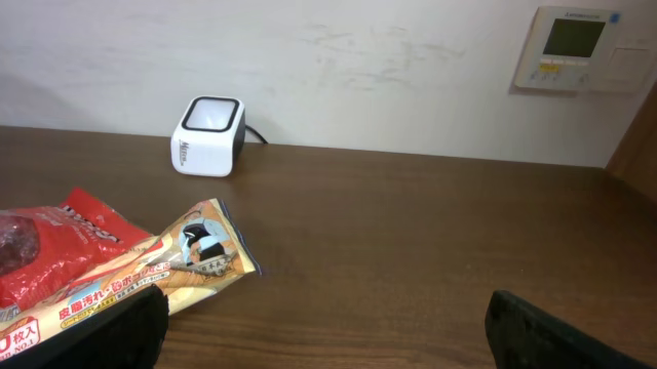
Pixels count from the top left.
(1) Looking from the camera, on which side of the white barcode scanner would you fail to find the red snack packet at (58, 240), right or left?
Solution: right
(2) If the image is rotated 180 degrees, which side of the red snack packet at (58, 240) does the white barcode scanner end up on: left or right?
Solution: left
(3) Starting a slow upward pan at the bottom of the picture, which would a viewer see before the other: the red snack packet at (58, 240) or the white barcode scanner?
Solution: the red snack packet
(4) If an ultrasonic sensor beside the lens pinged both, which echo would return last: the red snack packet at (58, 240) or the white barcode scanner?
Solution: the white barcode scanner
